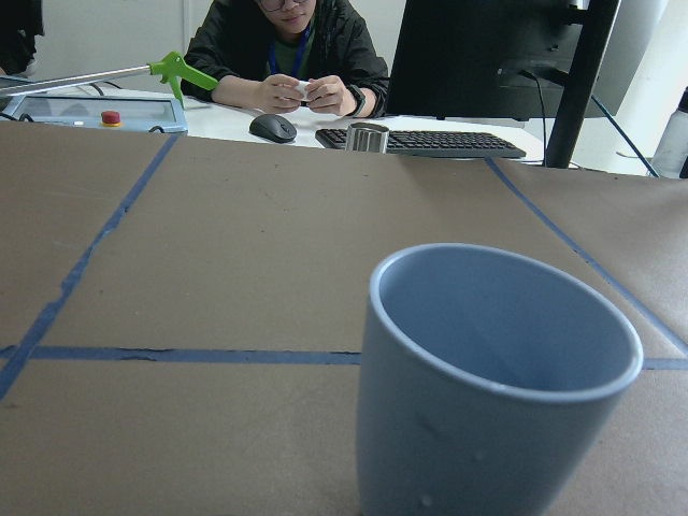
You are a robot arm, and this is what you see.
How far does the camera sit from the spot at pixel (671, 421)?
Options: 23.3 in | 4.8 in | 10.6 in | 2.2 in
10.6 in
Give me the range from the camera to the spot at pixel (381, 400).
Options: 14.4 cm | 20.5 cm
14.4 cm
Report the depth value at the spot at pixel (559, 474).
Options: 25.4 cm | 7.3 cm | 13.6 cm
13.6 cm
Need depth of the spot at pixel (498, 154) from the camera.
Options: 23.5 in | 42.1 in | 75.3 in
42.1 in
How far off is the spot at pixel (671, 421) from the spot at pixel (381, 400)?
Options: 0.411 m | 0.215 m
0.215 m
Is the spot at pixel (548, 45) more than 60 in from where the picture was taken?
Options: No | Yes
No
